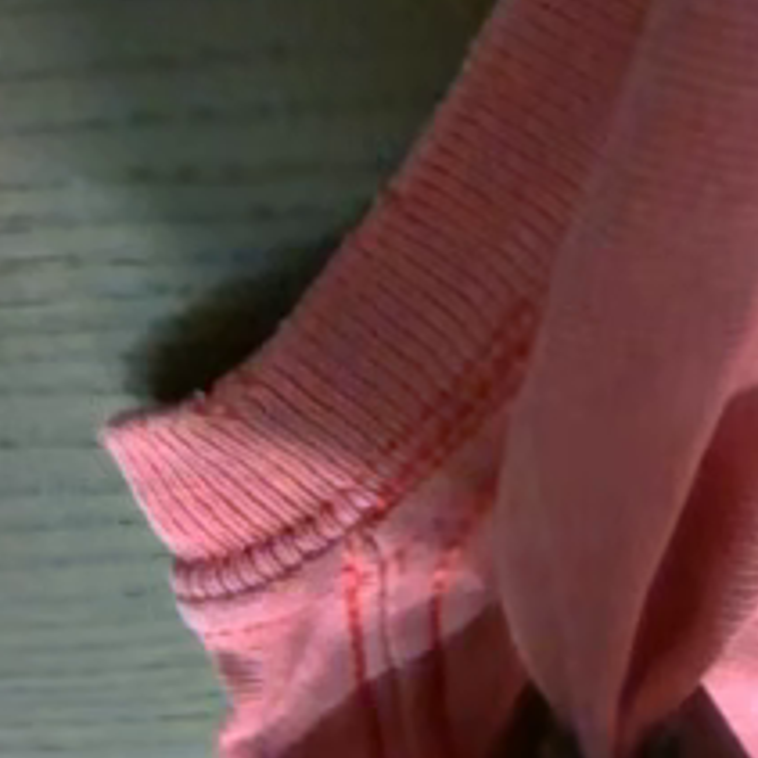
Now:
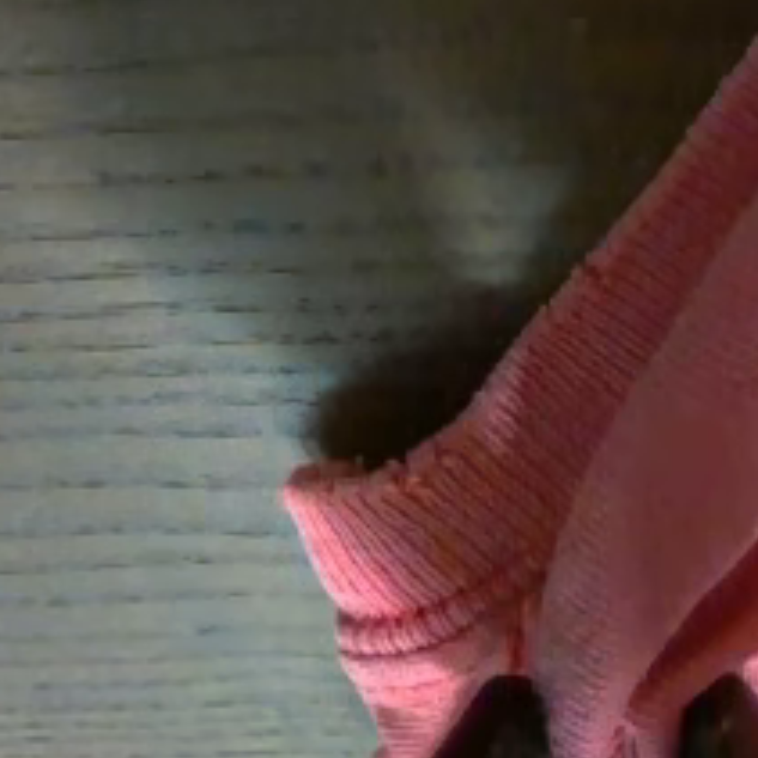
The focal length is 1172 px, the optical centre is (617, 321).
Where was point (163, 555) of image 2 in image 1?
[85, 516]
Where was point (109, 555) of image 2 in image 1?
[31, 517]
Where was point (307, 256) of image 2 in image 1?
[200, 206]
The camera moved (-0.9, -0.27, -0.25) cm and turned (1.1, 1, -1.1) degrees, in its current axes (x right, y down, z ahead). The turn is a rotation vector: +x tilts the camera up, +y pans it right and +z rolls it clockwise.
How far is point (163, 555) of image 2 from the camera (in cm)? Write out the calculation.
Same point in image 1: (85, 516)
Lens distortion: small
Corrected for the turn = (85, 516) rotated by (-1.1, -1, 1.1) degrees = (54, 530)
Disparity in x = 54 - 163 = -109 px
Pixels from centre = 54 - 617 = -563 px
Depth = (focal length × move right - pixels from centre × move ahead) / disparity = (1172 × (-0.9) - (-563) × (-0.25)) / (-109) = (-1054.8 - 140.75) / (-109) = -1195.55 / (-109) = 11.0 cm
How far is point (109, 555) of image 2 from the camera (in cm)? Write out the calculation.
Same point in image 1: (31, 517)
Lens distortion: small
Corrected for the turn = (31, 517) rotated by (-1.1, -1, 1.1) degrees = (-1, 530)
Disparity in x = -1 - 109 = -110 px
Pixels from centre = -1 - 617 = -618 px
Depth = (focal length × move right - pixels from centre × move ahead) / disparity = (1172 × (-0.9) - (-618) × (-0.25)) / (-110) = (-1054.8 - 154.5) / (-110) = -1209.3 / (-110) = 11.0 cm
